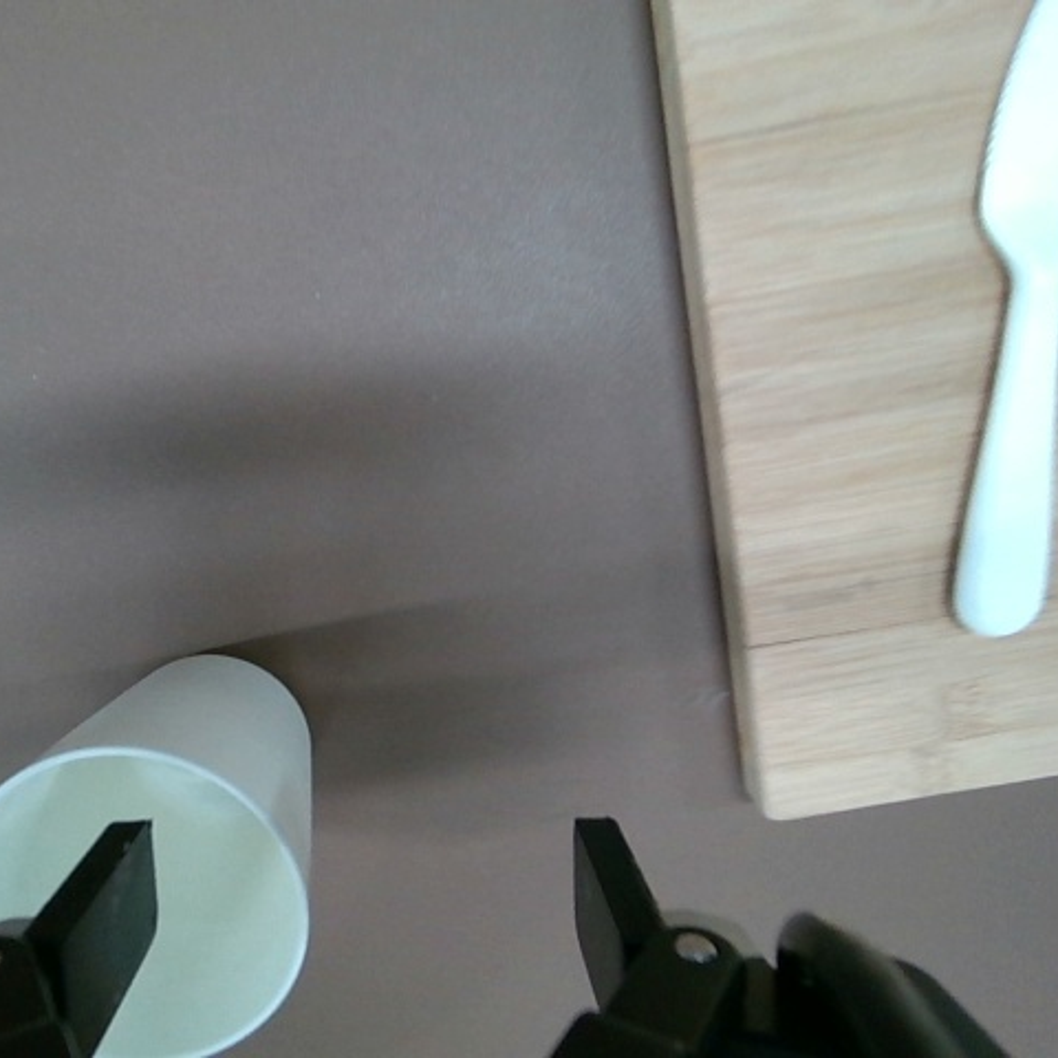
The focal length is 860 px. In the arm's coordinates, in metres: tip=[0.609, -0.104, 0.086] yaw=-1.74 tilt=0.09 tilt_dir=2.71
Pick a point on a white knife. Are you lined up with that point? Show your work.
White knife: at (1032, 177)
Going straight down, the gripper lands at: (384, 675)
Offset right in the picture ≈ 0.159 m
Offset up in the picture ≈ 0.132 m
Picture right, in the arm's axes = (cos(yaw), sin(yaw)) = (cos(-1.74), sin(-1.74)) = (-0.168, -0.986)
Picture up, in the arm's axes = (-sin(yaw), cos(yaw)) = (0.986, -0.168)
Move = offset right × picture right + offset up × picture up = 0.159 × (-0.168, -0.986) + 0.132 × (0.986, -0.168) = (0.103, -0.179) m
Target = tip + move = (0.609, -0.104) + (0.103, -0.179) = (0.712, -0.283) m
Length of the move = √(0.103² + (-0.179)²) = 0.207 m
Lined up (within 0.02 m)? 0.207 ≥ 0.02, so no
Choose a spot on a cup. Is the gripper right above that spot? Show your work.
Cup: at (199, 750)
Going straight down, the gripper lands at: (384, 675)
Offset right in the picture ≈ -0.035 m
Offset up in the picture ≈ 0.012 m (measured parallel to the ground, though from here the point appears below the landing spot)
Picture right, in the arm's axes = (cos(yaw), sin(yaw)) = (cos(-1.74), sin(-1.74)) = (-0.168, -0.986)
Picture up, in the arm's axes = (-sin(yaw), cos(yaw)) = (0.986, -0.168)
Move = offset right × picture right + offset up × picture up = -0.035 × (-0.168, -0.986) + 0.012 × (0.986, -0.168) = (0.018, 0.032) m
Target = tip + move = (0.609, -0.104) + (0.018, 0.032) = (0.627, -0.072) m
Length of the move = √(0.018² + 0.032²) = 0.037 m
Lined up (within 0.02 m)? 0.037 ≥ 0.02, so no
